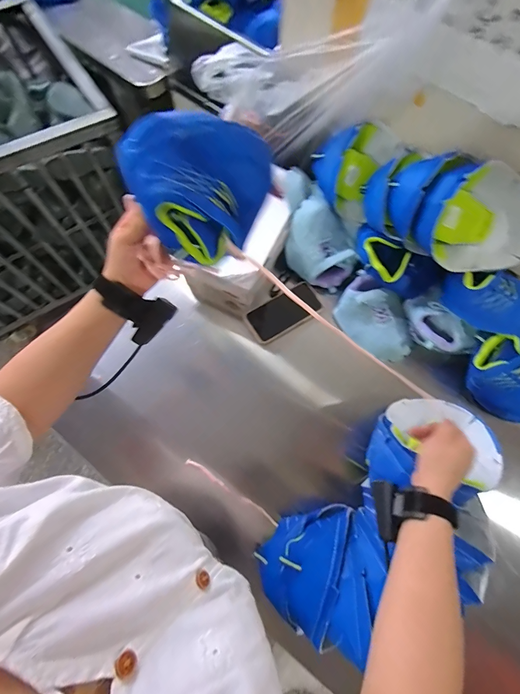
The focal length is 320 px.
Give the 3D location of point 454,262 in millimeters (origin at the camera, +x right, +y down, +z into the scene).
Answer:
(334, -145, 553)

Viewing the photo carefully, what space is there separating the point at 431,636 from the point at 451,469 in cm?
17.5

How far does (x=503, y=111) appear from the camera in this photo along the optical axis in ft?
1.566

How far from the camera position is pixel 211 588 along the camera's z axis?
260 mm

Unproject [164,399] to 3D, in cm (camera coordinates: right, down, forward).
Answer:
(-19.5, 10.7, 66.9)

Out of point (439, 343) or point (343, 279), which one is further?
point (343, 279)

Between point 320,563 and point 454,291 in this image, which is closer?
point 320,563

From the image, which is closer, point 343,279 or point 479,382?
point 479,382

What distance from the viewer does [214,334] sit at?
26.52 inches

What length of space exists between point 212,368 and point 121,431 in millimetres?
216

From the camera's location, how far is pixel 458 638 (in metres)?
0.283

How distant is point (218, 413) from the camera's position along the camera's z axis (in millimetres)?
679

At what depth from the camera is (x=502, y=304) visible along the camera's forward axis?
1.833 ft

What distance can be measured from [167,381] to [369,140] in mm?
624

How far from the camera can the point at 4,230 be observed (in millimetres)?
1023

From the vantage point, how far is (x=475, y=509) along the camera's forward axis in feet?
1.652

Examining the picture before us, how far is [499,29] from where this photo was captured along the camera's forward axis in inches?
16.54

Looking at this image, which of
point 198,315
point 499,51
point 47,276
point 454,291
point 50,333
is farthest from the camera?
point 47,276

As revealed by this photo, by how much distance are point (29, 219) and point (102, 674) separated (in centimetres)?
119.4

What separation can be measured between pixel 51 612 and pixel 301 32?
0.840 m

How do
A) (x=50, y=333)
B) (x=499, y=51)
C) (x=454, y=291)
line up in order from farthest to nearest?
(x=454, y=291) > (x=499, y=51) > (x=50, y=333)

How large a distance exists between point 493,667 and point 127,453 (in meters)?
0.728

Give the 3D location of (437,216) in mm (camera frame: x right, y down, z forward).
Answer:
(285, -209, 515)
